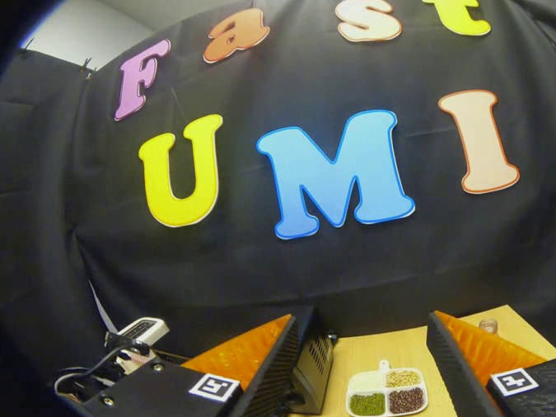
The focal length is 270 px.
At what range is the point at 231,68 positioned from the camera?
0.628 metres

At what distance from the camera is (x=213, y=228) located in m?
0.650

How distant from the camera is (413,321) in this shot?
0.516 metres

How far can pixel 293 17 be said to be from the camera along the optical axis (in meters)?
0.584

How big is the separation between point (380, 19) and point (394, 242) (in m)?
0.688

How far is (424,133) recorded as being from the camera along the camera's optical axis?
1.606 feet

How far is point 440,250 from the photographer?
48.8 cm

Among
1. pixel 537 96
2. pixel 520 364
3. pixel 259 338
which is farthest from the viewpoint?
pixel 537 96

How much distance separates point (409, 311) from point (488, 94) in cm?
64.2

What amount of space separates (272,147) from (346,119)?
179 millimetres

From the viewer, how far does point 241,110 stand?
0.614 m

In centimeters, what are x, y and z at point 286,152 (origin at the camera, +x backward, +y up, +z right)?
(-57.7, 13.9, 1.4)

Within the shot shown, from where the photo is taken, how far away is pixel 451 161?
473mm

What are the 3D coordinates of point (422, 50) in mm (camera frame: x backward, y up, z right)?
(-483, 465, 326)

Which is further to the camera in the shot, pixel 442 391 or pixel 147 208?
pixel 147 208

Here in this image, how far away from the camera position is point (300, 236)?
1.894ft

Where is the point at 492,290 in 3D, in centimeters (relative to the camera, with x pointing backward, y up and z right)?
(-44.7, -23.3, 49.5)

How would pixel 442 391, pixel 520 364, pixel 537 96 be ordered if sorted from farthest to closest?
pixel 537 96 > pixel 442 391 > pixel 520 364

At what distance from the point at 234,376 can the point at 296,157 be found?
52.9cm

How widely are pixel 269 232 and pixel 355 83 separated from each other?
0.437 m

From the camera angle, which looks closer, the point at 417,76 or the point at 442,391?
the point at 442,391

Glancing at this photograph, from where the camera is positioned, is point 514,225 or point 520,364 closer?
point 520,364

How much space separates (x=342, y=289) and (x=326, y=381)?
243 mm
